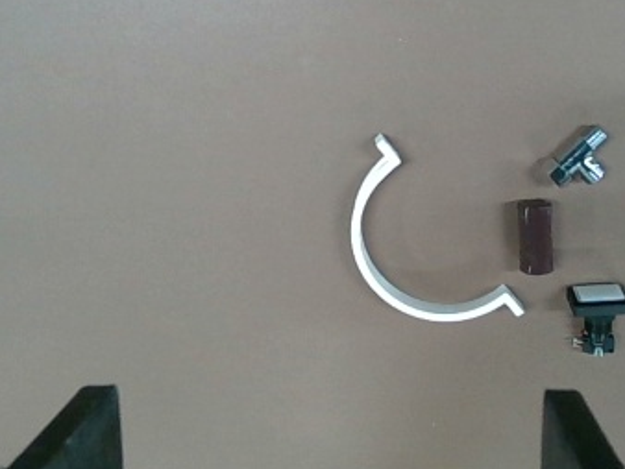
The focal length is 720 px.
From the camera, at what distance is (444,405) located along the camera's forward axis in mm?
683

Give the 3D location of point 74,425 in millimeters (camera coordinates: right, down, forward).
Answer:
(-43, 35, 140)

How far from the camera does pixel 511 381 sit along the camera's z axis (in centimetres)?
66.8

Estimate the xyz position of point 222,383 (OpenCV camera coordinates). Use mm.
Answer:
(-83, 139, 706)

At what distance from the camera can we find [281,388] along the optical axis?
700 millimetres

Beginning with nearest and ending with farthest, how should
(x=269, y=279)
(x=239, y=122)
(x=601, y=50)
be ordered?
(x=601, y=50) → (x=239, y=122) → (x=269, y=279)

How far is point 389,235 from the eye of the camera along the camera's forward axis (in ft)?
2.104

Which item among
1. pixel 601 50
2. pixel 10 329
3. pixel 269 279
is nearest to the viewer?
pixel 601 50

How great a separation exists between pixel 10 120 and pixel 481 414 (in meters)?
0.508

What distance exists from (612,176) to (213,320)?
384 mm

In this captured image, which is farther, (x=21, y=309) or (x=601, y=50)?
(x=21, y=309)

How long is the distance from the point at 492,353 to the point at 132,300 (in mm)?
338

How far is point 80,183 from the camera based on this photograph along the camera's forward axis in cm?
66.5

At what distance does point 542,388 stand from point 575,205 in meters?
0.177

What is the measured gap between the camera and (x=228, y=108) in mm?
626

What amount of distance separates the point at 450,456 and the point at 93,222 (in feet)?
1.314

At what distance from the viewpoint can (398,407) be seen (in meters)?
0.690

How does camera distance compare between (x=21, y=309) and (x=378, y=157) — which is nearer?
(x=378, y=157)

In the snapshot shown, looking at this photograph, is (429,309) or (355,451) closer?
(429,309)

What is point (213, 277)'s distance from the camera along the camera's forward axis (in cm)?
67.5

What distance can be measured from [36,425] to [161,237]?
23.8 centimetres

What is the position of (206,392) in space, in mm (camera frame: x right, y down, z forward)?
(-99, 148, 711)

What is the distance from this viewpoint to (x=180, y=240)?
2.195 feet
